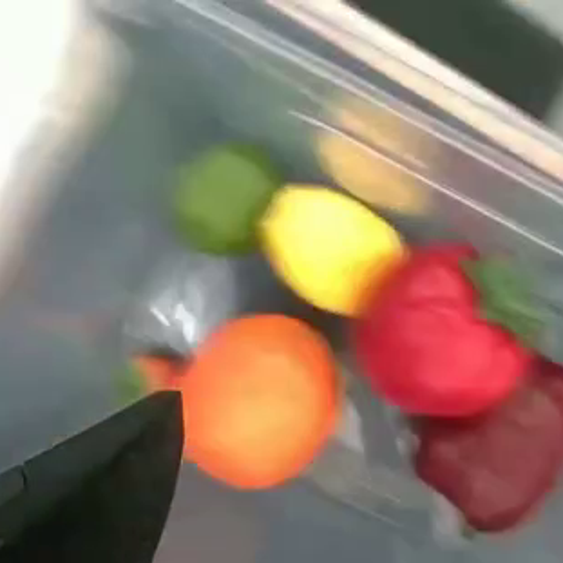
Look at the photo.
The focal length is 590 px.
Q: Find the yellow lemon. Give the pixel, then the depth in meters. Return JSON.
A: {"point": [328, 248], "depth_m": 0.250}
